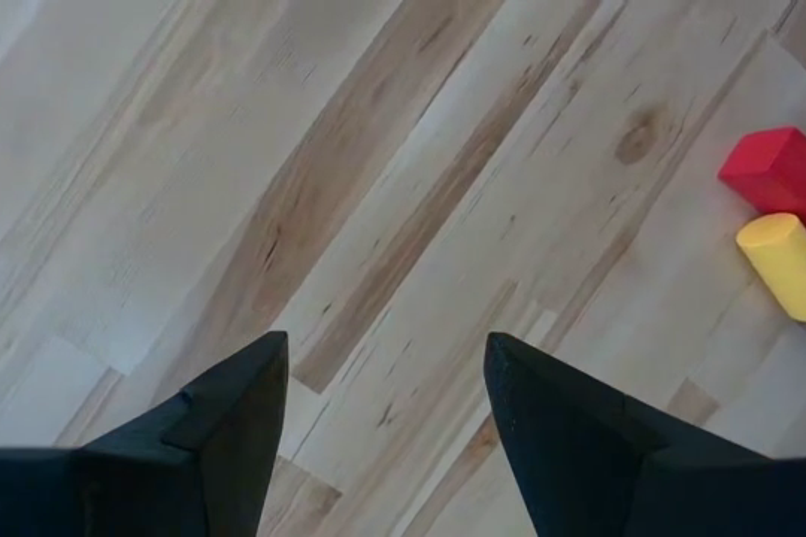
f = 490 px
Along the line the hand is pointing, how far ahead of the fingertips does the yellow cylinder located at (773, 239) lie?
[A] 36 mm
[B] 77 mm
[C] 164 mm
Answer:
[C]
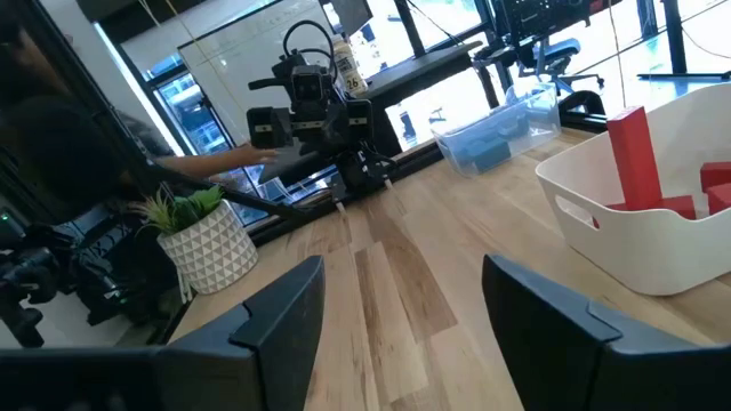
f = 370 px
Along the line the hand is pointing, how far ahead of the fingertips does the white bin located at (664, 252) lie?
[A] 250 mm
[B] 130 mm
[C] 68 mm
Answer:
[B]
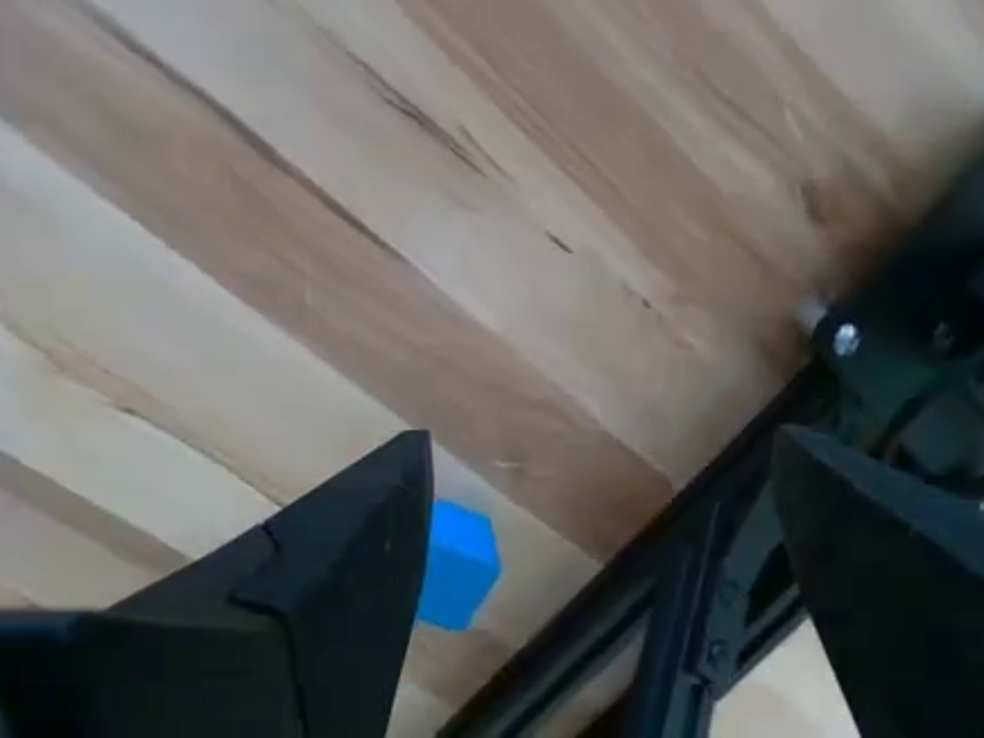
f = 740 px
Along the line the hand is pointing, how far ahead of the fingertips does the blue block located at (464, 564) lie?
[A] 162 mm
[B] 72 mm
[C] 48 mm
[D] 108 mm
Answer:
[D]
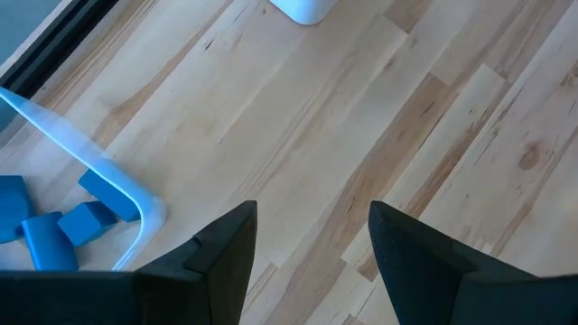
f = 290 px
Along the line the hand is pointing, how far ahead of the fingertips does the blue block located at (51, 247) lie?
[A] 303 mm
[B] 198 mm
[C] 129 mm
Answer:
[C]
